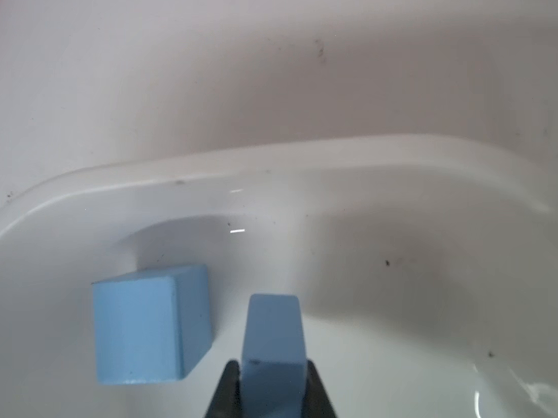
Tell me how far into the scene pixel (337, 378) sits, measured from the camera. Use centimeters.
13.1cm

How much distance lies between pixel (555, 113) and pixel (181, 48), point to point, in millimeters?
149mm

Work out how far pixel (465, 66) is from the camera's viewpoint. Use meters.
0.131m

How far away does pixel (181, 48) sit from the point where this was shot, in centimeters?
14.2cm

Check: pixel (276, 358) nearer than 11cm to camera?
yep

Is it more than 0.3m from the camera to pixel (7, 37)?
nope

